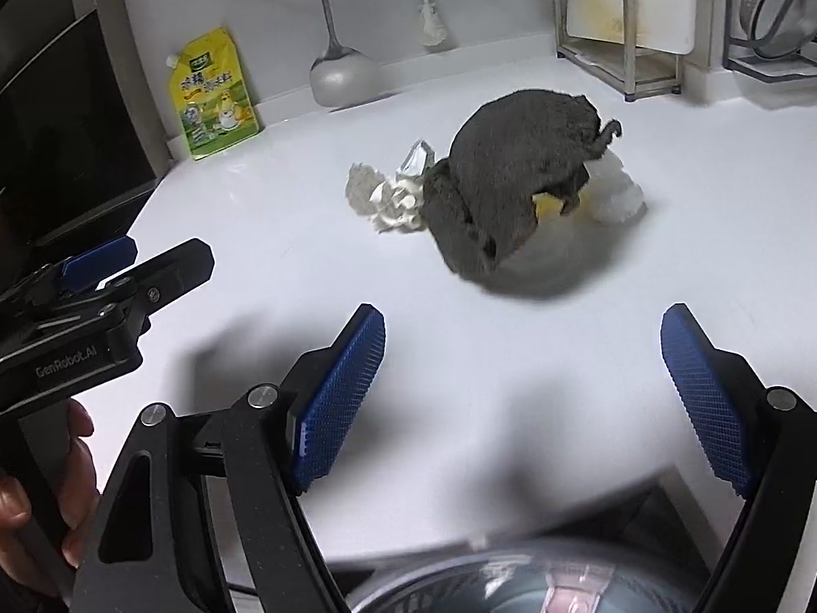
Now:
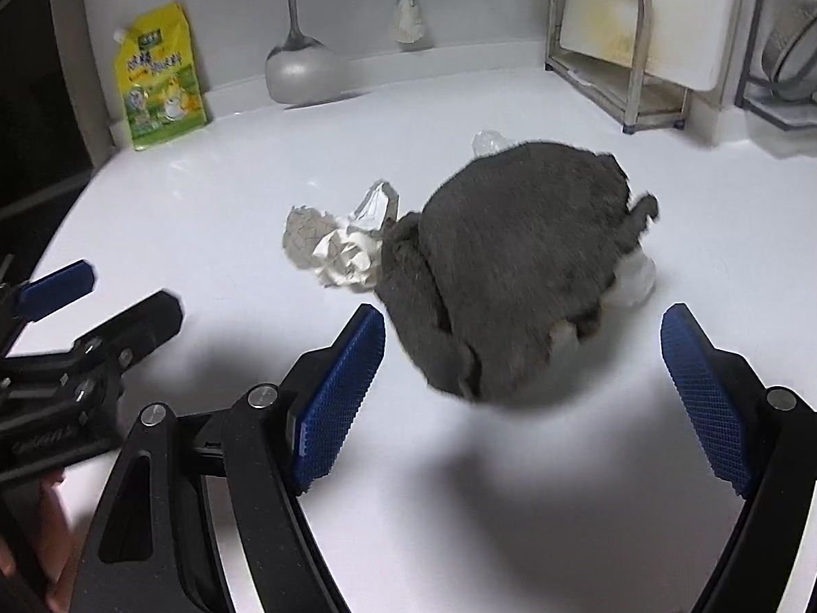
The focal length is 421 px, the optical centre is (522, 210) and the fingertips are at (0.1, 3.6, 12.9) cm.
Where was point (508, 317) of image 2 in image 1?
[509, 198]
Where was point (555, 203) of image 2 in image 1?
[538, 125]
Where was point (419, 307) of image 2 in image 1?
[451, 219]
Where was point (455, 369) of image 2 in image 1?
[477, 253]
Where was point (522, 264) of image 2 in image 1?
[515, 160]
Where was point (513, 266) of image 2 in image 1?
[510, 162]
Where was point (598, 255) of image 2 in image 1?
[568, 153]
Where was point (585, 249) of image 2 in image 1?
[560, 149]
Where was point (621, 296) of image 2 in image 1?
[613, 210]
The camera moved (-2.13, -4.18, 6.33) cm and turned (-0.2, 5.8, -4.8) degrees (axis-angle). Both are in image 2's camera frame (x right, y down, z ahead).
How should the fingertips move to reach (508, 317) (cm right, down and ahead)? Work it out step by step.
Same point in image 1: (509, 198)
Lens distortion: small
Corrected for the turn = (509, 198) rotated by (0.2, -5.8, 4.8) degrees = (467, 194)
Disparity in y = 194 - 317 = -123 px
Pixels from centre = 194 - 210 = -16 px
Depth = (focal length * move down - pixels from centre * move ahead) / disparity = (421 * (-4.18) - (-16) * 6.33) / (-123) = (-1759.78 - (-101.28)) / (-123) = -1658.5 / (-123) = 13.5 cm
Right of the camera = (x - centre x) * depth / focal length = (508 - 522) * 13.5 / 421 = -0.4 cm
Down from the camera = (y - centre y) * depth / focal length = (317 - 210) * 13.5 / 421 = 3.4 cm
From the fingertips = (right, down, depth) - fingertips = (-0.4, 3.4, 13.5) - (0.1, 3.6, 12.9) = (-0.5, -0.2, 0.6) cm
Between the fingers? maybe
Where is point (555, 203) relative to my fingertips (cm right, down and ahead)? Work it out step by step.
Same point in image 1: (538, 125)
Lens distortion: small
Corrected for the turn = (538, 125) rotated by (0.2, -5.8, 4.8) degrees = (503, 123)
Disparity in y = 123 - 203 = -80 px
Pixels from centre = 123 - 210 = -87 px
Depth = (focal length * move down - pixels from centre * move ahead) / disparity = (421 * (-4.18) - (-87) * 6.33) / (-80) = (-1759.78 - (-550.71)) / (-80) = -1209.07 / (-80) = 15.1 cm
Right of the camera = (x - centre x) * depth / focal length = (555 - 522) * 15.1 / 421 = 1.2 cm
Down from the camera = (y - centre y) * depth / focal length = (203 - 210) * 15.1 / 421 = -0.3 cm
From the fingertips = (right, down, depth) - fingertips = (1.2, -0.3, 15.1) - (0.1, 3.6, 12.9) = (1.1, -3.9, 2.2) cm
Between the fingers? no
